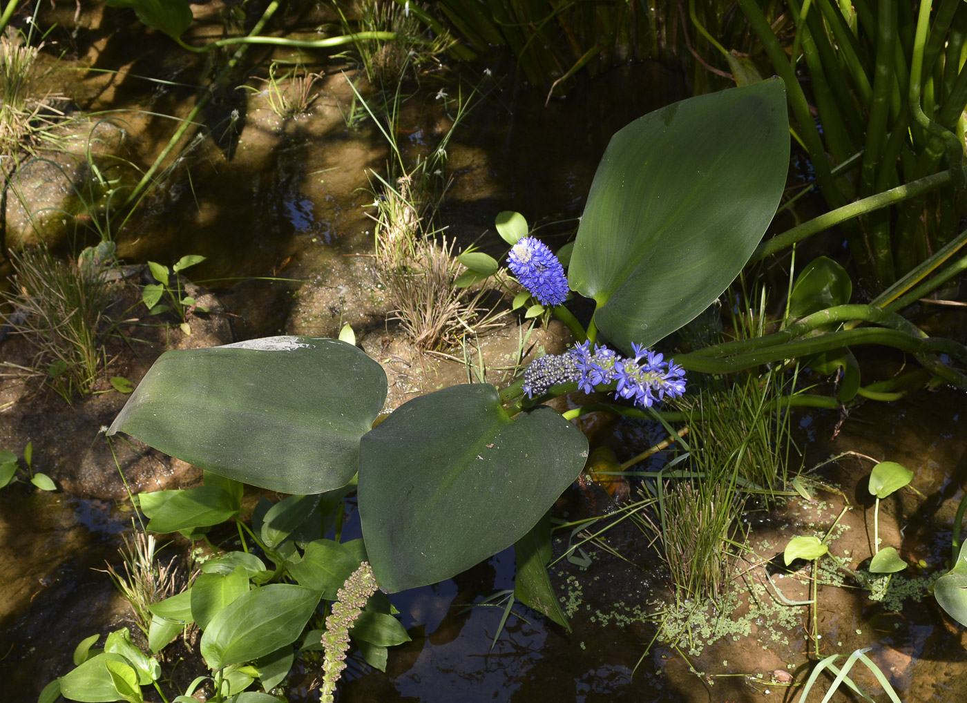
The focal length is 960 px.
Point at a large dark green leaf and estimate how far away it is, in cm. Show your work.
Pixel: (261, 410)
Opposite edges: (122, 410), (379, 410)
Apparent size = 379 - 122 = 257 px
Actual size ≈ 16.6 cm
Depth = focal length * actual size / apparent size = 960 * 16.6 / 257 = 62.0 cm
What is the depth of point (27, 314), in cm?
92.2
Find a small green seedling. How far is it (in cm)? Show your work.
Pixel: (811, 555)
Opposite edges: (805, 538), (817, 656)
Apparent size = sqrt((817 - 805)^2 + (656 - 538)^2) = 119 px
Actual size ≈ 8.8 cm
Depth = focal length * actual size / apparent size = 960 * 8.8 / 119 = 71.0 cm
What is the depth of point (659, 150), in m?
0.630
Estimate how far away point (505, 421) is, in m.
0.619
